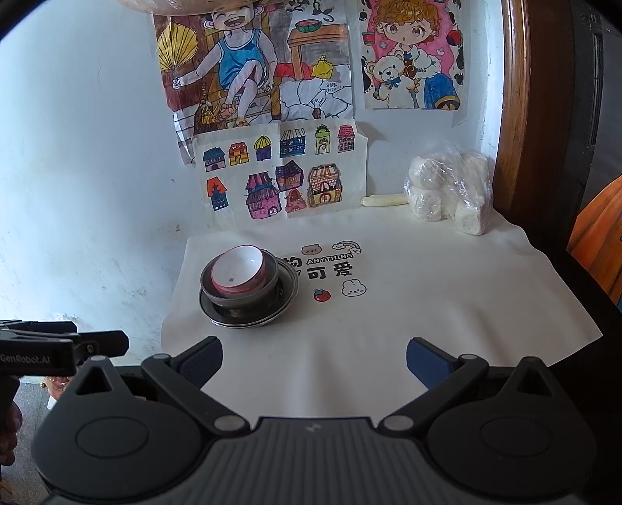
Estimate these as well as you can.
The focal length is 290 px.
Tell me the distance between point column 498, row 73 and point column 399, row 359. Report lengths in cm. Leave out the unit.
66.7
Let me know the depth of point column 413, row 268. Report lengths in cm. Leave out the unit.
49.1
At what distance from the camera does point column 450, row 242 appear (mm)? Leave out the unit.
537
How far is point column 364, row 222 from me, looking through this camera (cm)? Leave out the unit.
61.6
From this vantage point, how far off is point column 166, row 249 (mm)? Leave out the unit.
648
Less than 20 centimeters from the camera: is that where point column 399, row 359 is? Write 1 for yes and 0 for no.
0
